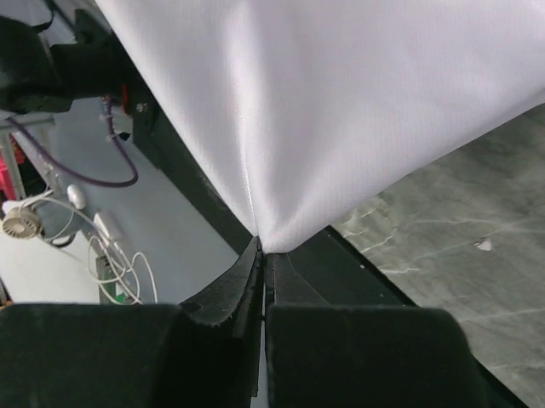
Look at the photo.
| estimated 3D distance, the surface at 262,240 to the surface at 229,393 | 71 millimeters |
| measured depth of the surface at 518,301 | 200 millimeters |
| the surface at 358,37 behind the surface at 229,393 (depth) | 100 millimeters |
| d(the surface at 304,175, the surface at 358,37) | 79 millimeters |
